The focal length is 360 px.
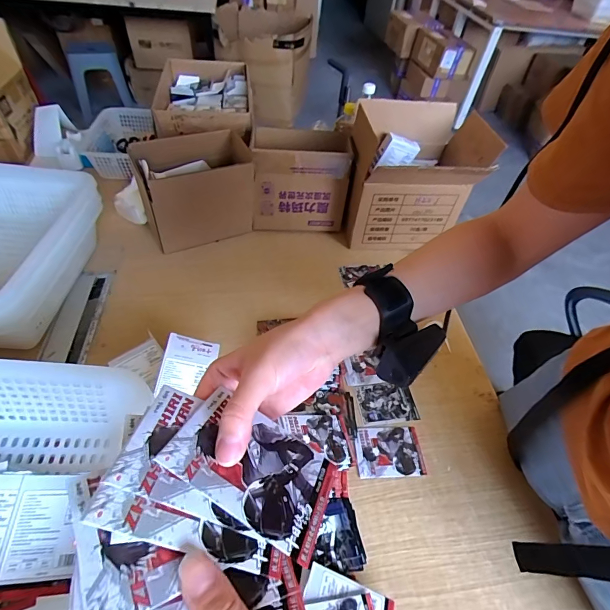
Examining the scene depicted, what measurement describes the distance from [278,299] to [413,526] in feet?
1.470

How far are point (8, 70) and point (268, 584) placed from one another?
4.859 ft

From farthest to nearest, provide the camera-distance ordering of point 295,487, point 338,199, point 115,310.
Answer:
point 338,199 → point 115,310 → point 295,487

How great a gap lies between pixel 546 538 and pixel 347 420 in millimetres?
315

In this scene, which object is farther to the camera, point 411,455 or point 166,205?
point 166,205

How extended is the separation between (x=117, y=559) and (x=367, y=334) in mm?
217

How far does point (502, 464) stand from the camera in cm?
57.5

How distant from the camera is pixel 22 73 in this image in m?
1.027

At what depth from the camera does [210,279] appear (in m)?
0.761

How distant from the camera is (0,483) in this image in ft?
1.224

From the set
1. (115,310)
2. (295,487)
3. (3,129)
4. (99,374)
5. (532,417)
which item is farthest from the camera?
(3,129)

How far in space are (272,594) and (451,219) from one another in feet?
2.623

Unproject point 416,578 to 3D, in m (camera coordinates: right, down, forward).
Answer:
(0.142, 0.350, 0.466)

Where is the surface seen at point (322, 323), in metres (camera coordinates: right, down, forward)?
(0.013, 0.014, 0.281)

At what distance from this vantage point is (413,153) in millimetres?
843

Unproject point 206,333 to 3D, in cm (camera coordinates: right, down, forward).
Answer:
(-18.3, 5.3, 67.5)

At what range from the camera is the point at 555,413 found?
418 millimetres

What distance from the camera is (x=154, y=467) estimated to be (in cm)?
20.6

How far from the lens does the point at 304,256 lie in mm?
828

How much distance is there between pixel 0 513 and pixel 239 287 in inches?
19.44

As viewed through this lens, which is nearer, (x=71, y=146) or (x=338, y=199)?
(x=338, y=199)

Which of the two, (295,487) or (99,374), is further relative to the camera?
(99,374)

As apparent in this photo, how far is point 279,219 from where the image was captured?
2.799 ft
